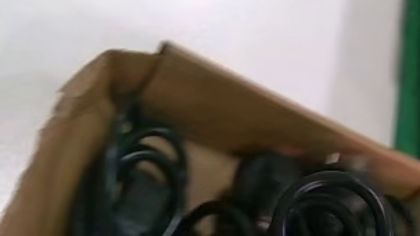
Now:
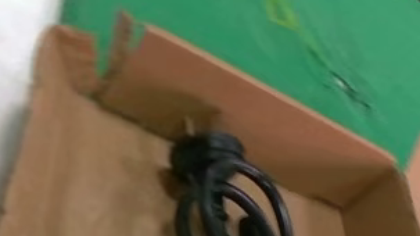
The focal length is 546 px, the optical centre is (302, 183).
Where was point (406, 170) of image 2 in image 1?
out of view
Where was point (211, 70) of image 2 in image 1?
out of view
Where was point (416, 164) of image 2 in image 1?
out of view
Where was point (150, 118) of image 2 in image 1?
out of view
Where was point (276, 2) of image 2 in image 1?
out of view
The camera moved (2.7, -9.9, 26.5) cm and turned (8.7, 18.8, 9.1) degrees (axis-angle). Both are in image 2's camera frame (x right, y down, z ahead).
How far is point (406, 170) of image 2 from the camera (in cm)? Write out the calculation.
Same point in image 1: out of view, so can't triangulate
Depth: about 34.3 cm
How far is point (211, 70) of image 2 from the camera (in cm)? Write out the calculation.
Same point in image 1: out of view, so can't triangulate
Depth: about 26.4 cm
